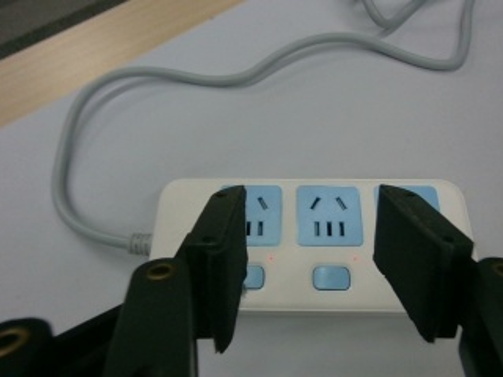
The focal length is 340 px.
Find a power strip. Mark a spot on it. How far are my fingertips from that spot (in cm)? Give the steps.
Where the fingertips would meet: at (315, 208), depth ≈ 11.2 cm
Power strip: at (313, 274), depth ≈ 16.7 cm
Forward = object depth − fingertip depth = 16.7 − 11.2 = 5.5 cm
Right of the fingertips ≈ 0.4 cm
Down from the fingertips ≈ 3.6 cm
Total distance = √(forward² + right² + down²) = √(5.5² + 0.4² + 3.6²) = 6.6 cm
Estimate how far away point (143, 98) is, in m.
0.252
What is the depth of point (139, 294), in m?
0.064
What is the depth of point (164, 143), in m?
0.235
